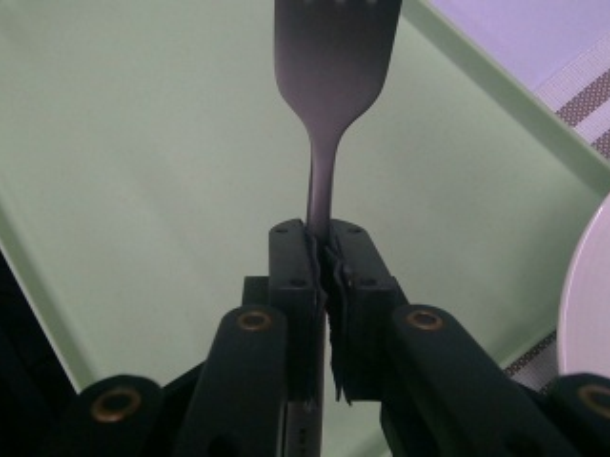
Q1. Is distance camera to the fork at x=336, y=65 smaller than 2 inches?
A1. nope

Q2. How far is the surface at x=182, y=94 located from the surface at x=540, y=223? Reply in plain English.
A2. Approximately 8.1 inches.

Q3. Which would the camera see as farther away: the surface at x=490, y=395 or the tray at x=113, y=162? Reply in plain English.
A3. The tray at x=113, y=162 is further.

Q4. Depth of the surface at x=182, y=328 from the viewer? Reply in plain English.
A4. It's 8.4 inches away.

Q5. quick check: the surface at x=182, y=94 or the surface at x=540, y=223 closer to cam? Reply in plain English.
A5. the surface at x=540, y=223

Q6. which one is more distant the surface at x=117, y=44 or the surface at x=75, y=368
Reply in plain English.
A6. The surface at x=117, y=44 is further away.

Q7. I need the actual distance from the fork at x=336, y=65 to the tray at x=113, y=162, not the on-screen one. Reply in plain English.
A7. Straight line: 7.5 inches.

